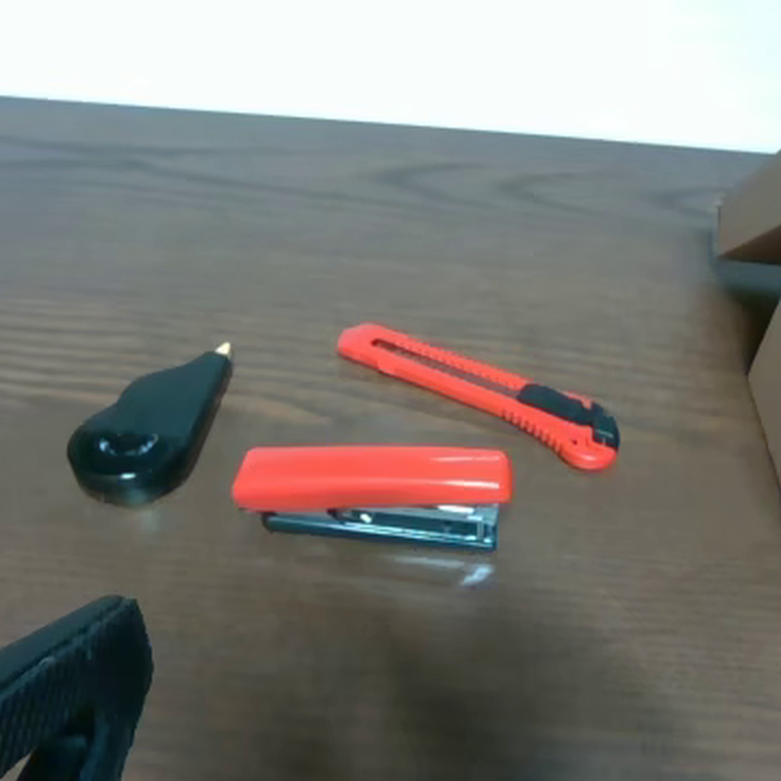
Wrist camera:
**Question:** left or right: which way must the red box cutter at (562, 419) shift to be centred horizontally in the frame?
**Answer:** left

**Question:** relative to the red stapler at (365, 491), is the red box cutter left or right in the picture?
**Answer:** right

